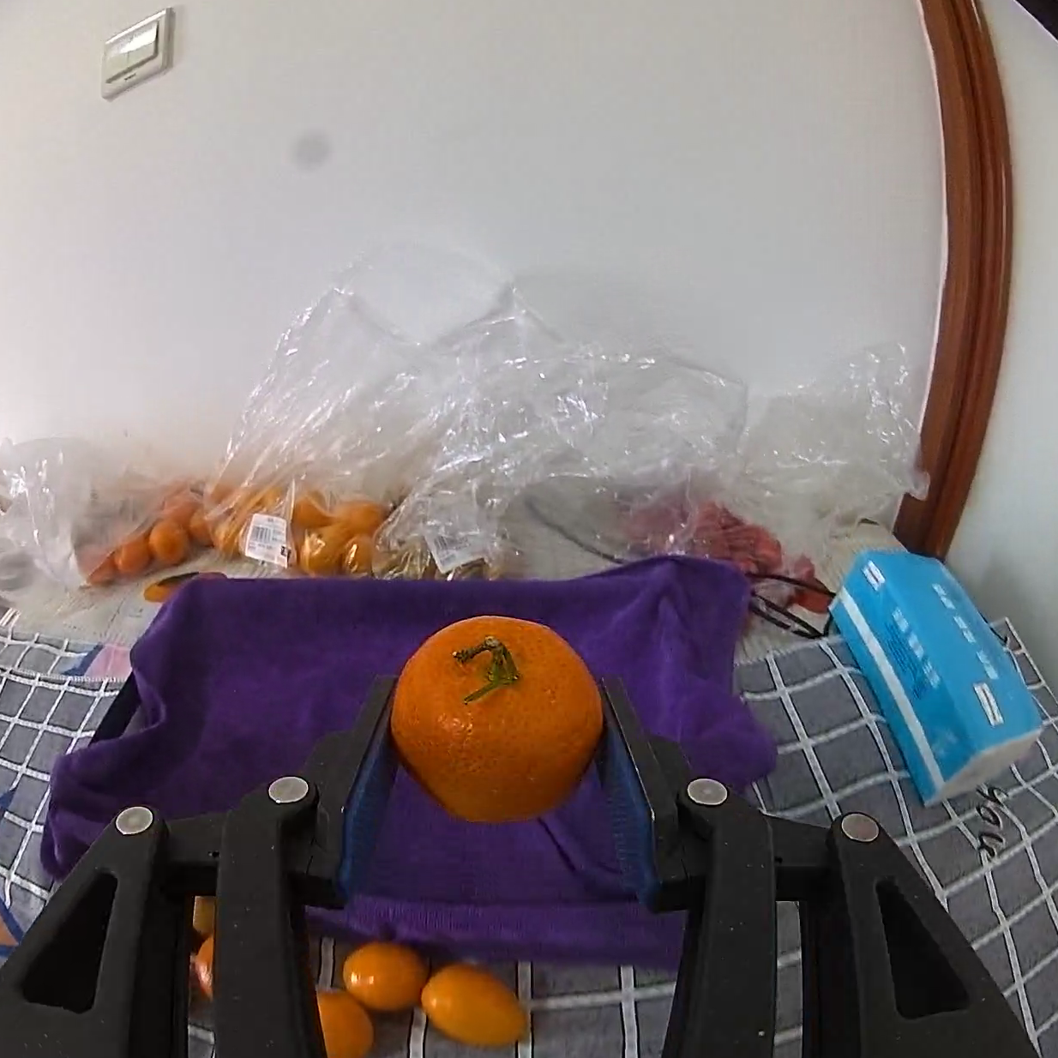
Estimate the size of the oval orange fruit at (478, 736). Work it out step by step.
Real size ≈ 4.0 cm
Endpoints: (425, 790), (569, 646)
Apparent size = √((569 - 425)² + (790 - 646)²) = 204 px
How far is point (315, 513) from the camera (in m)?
0.39
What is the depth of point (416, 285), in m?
0.38
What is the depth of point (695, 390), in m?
0.25
